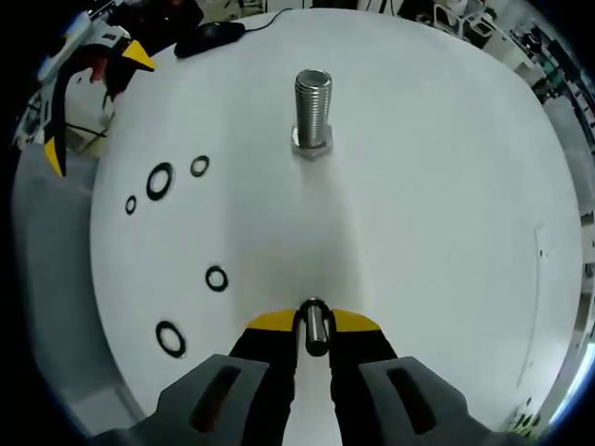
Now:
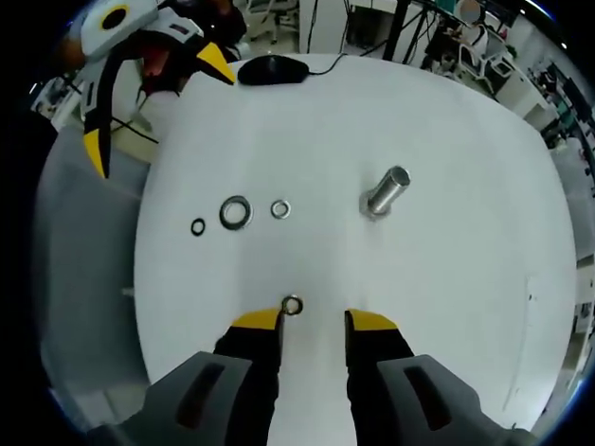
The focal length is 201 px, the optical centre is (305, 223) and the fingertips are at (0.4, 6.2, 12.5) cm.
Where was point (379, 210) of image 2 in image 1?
[315, 143]
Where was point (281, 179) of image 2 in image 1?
[215, 138]
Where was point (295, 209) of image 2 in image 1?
[219, 165]
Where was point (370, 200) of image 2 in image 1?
[300, 133]
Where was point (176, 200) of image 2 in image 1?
[117, 184]
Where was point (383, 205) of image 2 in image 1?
[315, 133]
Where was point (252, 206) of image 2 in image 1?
[175, 170]
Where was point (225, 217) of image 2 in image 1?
[152, 187]
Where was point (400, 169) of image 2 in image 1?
[316, 72]
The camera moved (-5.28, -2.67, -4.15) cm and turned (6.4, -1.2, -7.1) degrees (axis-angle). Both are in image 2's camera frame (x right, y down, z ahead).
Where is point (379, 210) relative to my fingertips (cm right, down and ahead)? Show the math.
Match in image 1: (315, 143)
Lens distortion: small
With the camera's turn undone = (315, 143) rotated by (-6.4, 1.2, 7.1) degrees = (327, 170)
Disparity in x = 327 - 379 = -52 px
Pixels from centre = 327 - 305 = 22 px
Depth = (focal length * move right - pixels from centre * move ahead) / disparity = (201 * (-5.28) - 22 * (-4.15)) / (-52) = (-1061.28 - (-91.3)) / (-52) = -969.98 / (-52) = 18.7 cm
Right of the camera ≈ 7.1 cm
Down from the camera ≈ -1.3 cm
From the fingertips = (right, down, depth) - fingertips = (7.1, -1.3, 18.7) - (0.4, 6.2, 12.5) = (6.7, -7.5, 6.2) cm
Between the fingers? no
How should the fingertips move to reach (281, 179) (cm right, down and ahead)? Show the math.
Match in image 1: (215, 138)
Lens distortion: too large to triangulate
Depth by eye ≈ 20.2 cm
Right of the camera = (x - centre x) * depth / focal length = (281 - 305) * 20.2 / 201 = -2.4 cm
Down from the camera = (y - centre y) * depth / focal length = (179 - 223) * 20.2 / 201 = -4.4 cm
From the fingertips = (right, down, depth) - fingertips = (-2.4, -4.4, 20.2) - (0.4, 6.2, 12.5) = (-2.8, -10.6, 7.7) cm
Between the fingers? no
